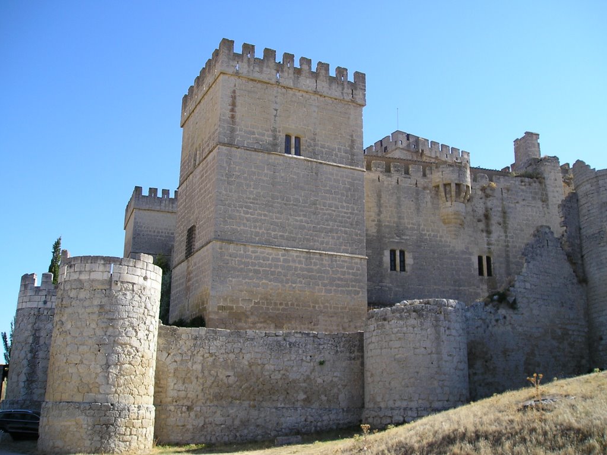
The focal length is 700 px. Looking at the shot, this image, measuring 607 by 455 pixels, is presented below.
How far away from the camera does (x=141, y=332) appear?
14447 millimetres

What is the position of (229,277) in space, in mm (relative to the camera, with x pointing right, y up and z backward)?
(-2003, -1365, -18954)

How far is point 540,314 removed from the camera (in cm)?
1831

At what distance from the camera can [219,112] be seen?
20313mm

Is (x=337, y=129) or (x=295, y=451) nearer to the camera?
(x=295, y=451)

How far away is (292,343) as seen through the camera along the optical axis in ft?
53.7

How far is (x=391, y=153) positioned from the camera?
29358 millimetres

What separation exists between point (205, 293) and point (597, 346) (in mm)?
10776

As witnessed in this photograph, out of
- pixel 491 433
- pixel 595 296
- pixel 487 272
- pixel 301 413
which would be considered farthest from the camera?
pixel 487 272

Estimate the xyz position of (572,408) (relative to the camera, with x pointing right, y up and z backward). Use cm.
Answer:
(411, -277, -1065)

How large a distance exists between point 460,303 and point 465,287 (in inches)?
295

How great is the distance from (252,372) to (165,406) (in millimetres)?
2081

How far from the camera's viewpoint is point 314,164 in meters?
21.1

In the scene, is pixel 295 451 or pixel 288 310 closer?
pixel 295 451

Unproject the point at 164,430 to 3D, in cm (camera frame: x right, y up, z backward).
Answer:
(-298, -438, -1502)

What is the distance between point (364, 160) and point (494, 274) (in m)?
5.91

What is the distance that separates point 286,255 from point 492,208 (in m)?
8.61

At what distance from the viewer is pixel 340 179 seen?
21.3m

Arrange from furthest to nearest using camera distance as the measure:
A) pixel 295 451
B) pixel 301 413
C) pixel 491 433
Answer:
pixel 301 413, pixel 295 451, pixel 491 433

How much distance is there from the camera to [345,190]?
21265 mm

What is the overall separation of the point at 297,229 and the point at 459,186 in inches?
265

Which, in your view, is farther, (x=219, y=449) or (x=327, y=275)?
(x=327, y=275)

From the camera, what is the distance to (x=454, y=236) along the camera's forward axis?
2367 centimetres
